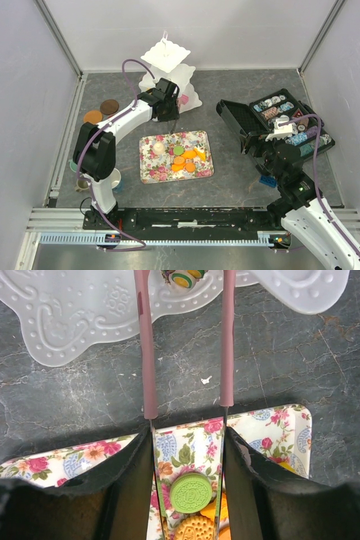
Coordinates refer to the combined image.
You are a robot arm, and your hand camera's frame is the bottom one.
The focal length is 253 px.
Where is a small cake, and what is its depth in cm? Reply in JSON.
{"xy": [183, 277], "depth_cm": 16.1}
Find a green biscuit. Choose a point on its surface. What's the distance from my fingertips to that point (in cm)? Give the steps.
Where the fingertips would meet: pixel (188, 433), depth: about 14.9 cm
Green biscuit: pixel (190, 491), depth: about 25.4 cm
Ahead = object depth - fingertip depth = 25.4 - 14.9 = 10.5 cm
Right of the fingertips: about 0.1 cm
Down from the fingertips: about 7.2 cm
Straight-line distance = sqrt(ahead^2 + right^2 + down^2) = sqrt(10.5^2 + 0.1^2 + 7.2^2) = 12.7 cm
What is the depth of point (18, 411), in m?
0.20
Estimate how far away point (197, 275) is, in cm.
16.0
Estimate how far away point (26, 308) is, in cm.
16.8
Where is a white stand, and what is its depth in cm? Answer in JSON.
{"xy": [75, 314], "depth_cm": 18.0}
